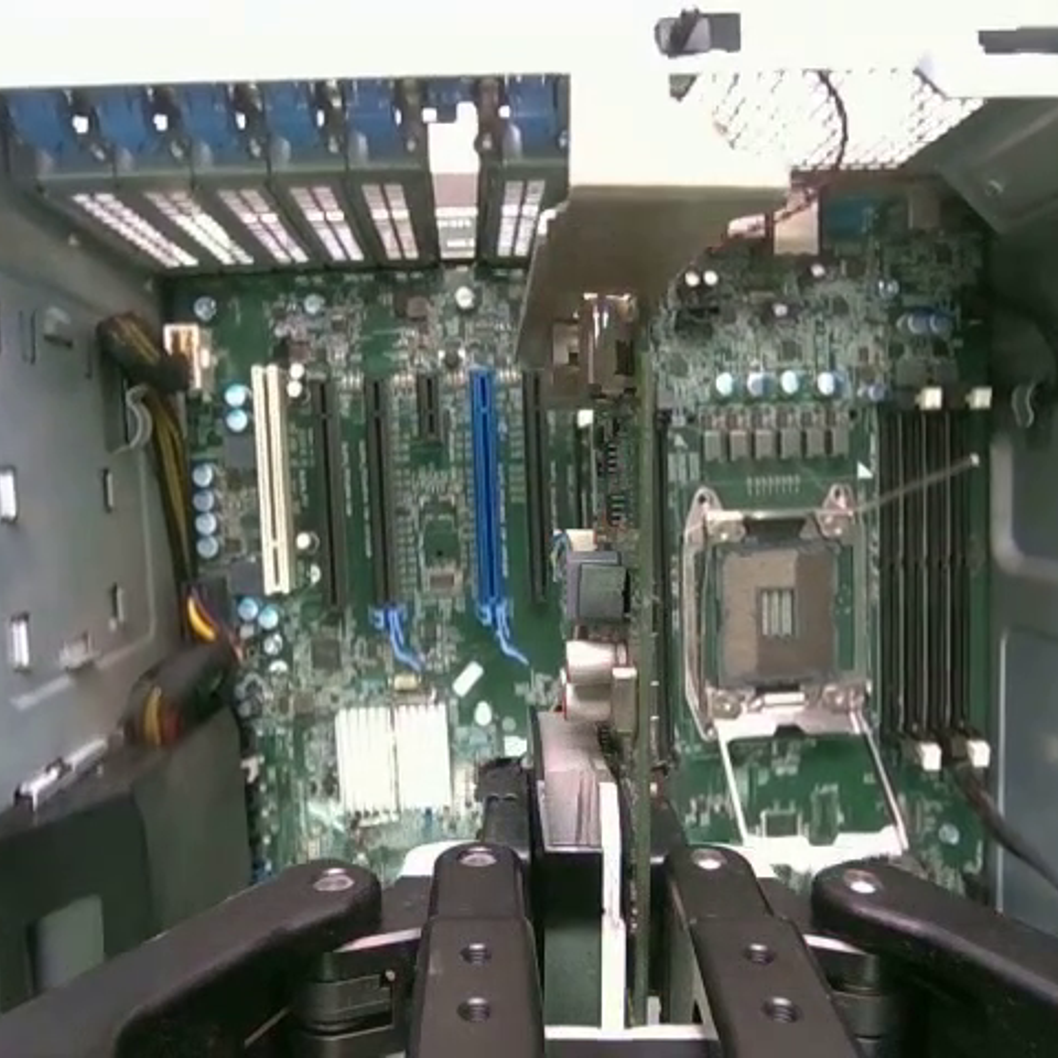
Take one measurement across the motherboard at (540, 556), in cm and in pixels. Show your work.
Real size ~ 31.9 cm
Edges: (202, 572), (984, 537)
Size in pixels = sqrt((984 - 202)**2 + (572 - 537)**2) = 783 px
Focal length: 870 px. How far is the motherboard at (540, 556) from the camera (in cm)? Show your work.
Depth = focal length * real size / size in pixels = 870 * 31.9 / 783 = 35.4 cm
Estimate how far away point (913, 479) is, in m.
0.353
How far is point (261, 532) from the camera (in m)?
0.343
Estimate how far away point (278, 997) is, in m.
0.092
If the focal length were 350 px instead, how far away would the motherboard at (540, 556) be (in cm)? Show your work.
Depth = focal length * real size / size in pixels = 350 * 31.9 / 783 = 14.3 cm
